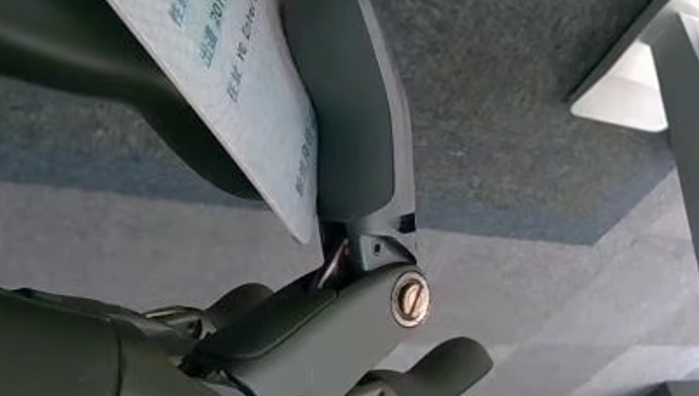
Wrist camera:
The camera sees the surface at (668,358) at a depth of 2.8 meters.
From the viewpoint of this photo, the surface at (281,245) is 1.7 meters away.
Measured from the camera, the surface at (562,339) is 2.4 meters away.
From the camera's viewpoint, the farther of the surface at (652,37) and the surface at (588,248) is the surface at (588,248).
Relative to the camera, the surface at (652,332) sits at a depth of 2.5 meters.
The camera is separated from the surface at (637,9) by 1.3 meters.
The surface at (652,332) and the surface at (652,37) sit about 1.5 meters from each other.
